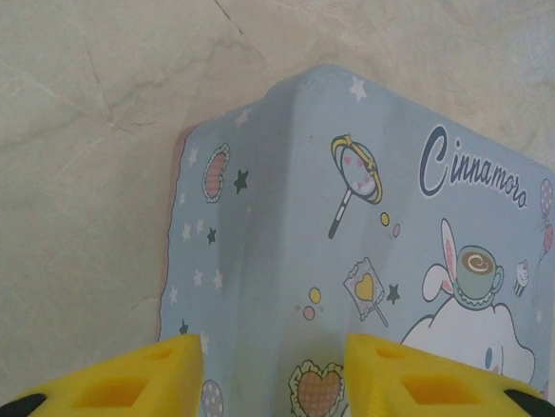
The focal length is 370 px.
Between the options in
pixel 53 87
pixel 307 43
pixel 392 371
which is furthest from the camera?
pixel 307 43

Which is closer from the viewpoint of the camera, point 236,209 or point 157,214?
point 236,209

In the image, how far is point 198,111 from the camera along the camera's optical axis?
150 millimetres

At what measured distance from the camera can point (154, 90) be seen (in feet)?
0.455

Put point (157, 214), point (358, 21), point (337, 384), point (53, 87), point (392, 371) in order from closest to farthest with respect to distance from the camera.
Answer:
point (392, 371) < point (337, 384) < point (53, 87) < point (157, 214) < point (358, 21)

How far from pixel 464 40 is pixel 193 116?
237 millimetres

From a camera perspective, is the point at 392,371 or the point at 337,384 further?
the point at 337,384

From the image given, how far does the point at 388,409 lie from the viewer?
6.2 cm

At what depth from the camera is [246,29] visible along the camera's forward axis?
164mm

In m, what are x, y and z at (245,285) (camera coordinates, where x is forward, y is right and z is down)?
(0.095, -0.008, 0.019)

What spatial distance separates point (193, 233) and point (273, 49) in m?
0.098

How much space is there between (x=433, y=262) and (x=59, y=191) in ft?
0.404

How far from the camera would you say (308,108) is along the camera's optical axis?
91 mm

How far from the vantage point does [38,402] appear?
0.196ft

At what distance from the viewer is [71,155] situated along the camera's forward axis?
0.400ft

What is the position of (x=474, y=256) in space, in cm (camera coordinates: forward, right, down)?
(13.5, 7.1, 1.7)

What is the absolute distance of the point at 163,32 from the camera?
14.1 centimetres

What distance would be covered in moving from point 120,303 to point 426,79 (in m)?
0.230

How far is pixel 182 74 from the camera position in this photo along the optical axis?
146mm

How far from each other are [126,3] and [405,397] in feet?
0.484

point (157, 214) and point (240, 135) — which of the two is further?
point (157, 214)

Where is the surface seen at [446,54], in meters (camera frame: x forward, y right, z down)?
(0.267, 0.120, -0.109)

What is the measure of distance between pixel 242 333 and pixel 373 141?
6.1 centimetres
